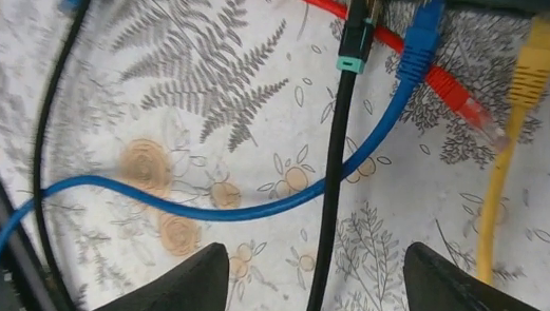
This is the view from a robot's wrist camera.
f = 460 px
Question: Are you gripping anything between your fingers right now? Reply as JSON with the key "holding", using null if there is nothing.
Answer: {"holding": null}

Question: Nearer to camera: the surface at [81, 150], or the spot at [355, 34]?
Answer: The spot at [355, 34].

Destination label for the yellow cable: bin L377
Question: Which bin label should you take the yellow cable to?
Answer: Bin L377

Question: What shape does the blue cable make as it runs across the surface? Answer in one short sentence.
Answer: It makes a long, sagging curve that bends upward toward its plug.

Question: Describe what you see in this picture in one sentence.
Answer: Several black, blue, red and yellow cables lie across a pale surface printed with ferns and flowers, with dark gripper fingers at the bottom edge.

